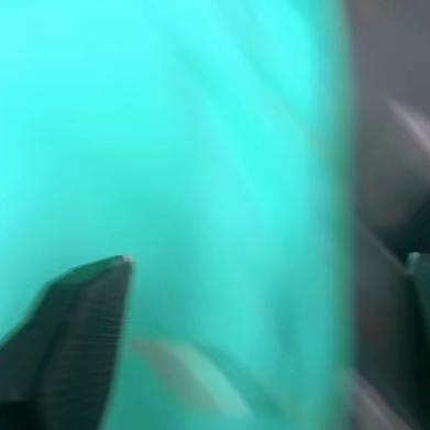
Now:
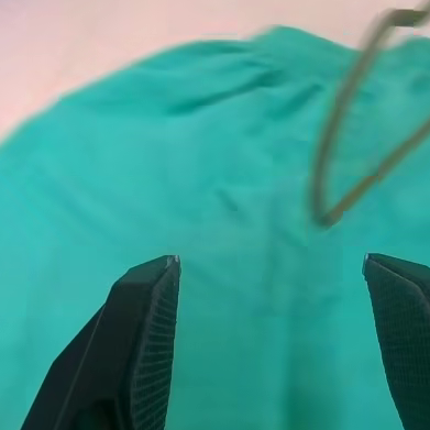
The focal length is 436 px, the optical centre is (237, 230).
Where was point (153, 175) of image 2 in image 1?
out of view
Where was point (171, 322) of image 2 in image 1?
on the gripper
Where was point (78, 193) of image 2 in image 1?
out of view
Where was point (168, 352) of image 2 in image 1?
on the gripper
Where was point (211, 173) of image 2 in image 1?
out of view
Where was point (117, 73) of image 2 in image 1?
out of view
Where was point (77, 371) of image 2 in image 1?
on the gripper
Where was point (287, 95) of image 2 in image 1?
out of view
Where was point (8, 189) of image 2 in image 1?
out of view
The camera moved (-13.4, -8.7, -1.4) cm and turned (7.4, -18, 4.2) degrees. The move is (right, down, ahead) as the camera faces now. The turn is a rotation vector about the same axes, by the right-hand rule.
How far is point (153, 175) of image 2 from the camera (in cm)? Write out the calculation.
Match in image 1: out of view, so can't triangulate
Estimated depth: about 24.0 cm
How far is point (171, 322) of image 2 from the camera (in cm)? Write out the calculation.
Match in image 1: it moves with the camera, so can't triangulate
Estimated depth: about 9.0 cm
